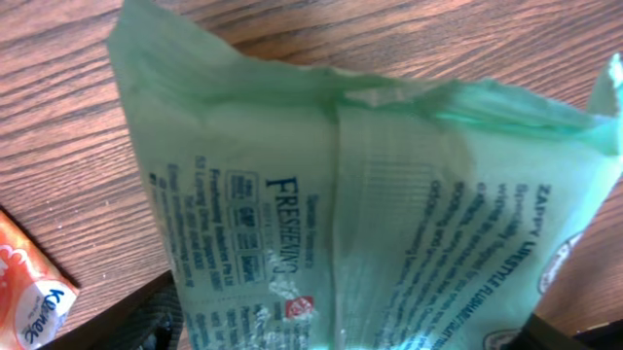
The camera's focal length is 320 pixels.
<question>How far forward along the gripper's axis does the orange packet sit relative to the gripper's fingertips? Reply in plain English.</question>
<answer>4.1 cm in the pointing direction.</answer>
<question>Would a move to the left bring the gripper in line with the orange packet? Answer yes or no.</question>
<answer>yes</answer>
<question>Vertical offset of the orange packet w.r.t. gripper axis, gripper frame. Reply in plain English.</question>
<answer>4.7 cm down.</answer>
